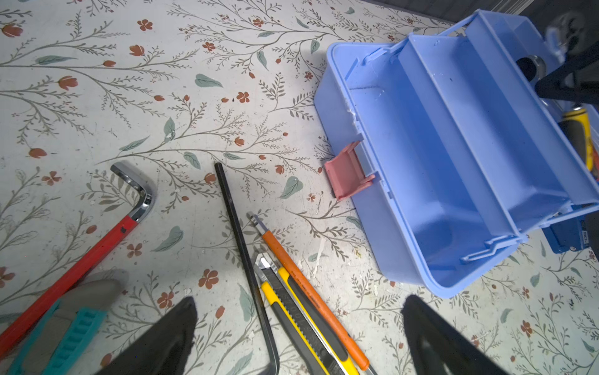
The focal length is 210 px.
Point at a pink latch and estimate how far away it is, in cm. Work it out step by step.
Pixel: (344, 169)
Opposite edges: (340, 152), (357, 192)
Apparent size = sqrt((357 - 340)^2 + (192 - 152)^2) = 43 px
True size: about 4.7 cm
Distance from the camera = focal length * true size / apparent size = 210 * 4.7 / 43 = 23.0 cm
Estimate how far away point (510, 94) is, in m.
0.239
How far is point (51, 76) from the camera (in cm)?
20.9
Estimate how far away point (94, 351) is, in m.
0.162
